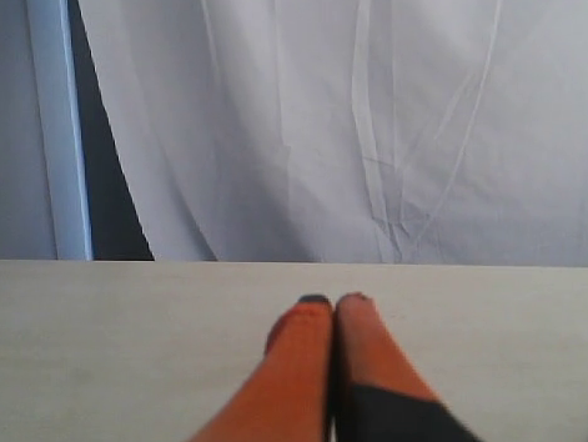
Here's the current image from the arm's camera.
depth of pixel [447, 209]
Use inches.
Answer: approx. 33.1 in
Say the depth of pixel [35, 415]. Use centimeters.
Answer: approx. 48.7 cm
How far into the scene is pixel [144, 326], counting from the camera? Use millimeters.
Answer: approx. 603 mm
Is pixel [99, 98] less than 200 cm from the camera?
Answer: yes
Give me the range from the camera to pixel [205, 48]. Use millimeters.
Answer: approx. 778 mm
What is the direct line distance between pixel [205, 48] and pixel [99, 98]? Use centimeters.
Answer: approx. 21.8 cm
